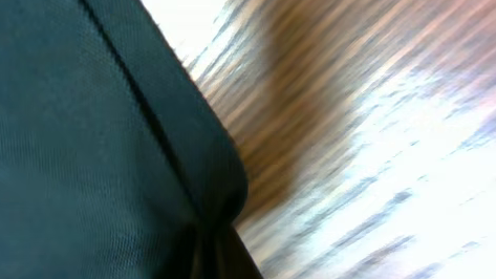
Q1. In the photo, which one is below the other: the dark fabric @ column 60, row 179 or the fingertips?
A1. the fingertips

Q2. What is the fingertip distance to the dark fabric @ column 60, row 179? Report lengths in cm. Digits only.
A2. 4.7

